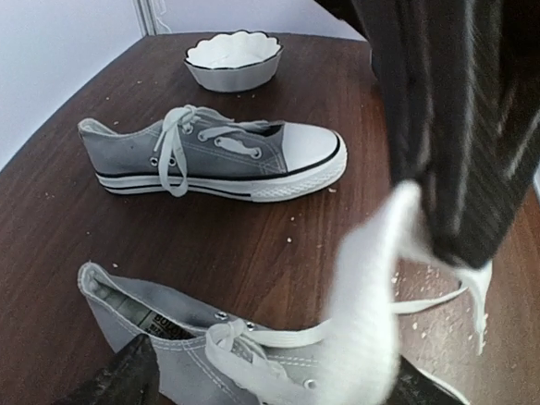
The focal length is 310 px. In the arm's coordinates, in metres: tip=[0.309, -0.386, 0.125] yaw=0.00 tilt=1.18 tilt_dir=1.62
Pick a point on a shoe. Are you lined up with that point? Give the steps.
Shoe: pixel (196, 150)
Going straight down, the gripper lands at: (267, 375)
Gap right in the image ≈ -0.060 m
Gap up in the image ≈ 0.178 m
Image right, in the arm's axes = (cos(yaw), sin(yaw)) = (cos(0.00), sin(0.00)) = (1.000, 0.000)
Image up, in the arm's axes = (-sin(yaw), cos(yaw)) = (0.000, 1.000)
Move = gap right * image right + gap up * image up = -0.060 * (1.000, 0.000) + 0.178 * (0.000, 1.000) = (-0.060, 0.178) m
Target = tip + move = (0.309, -0.386) + (-0.060, 0.178) = (0.249, -0.208) m
Length of the move = sqrt((-0.060)^2 + 0.178^2) = 0.188 m
Lined up (within 0.02 m)? 0.188 >= 0.02, so no
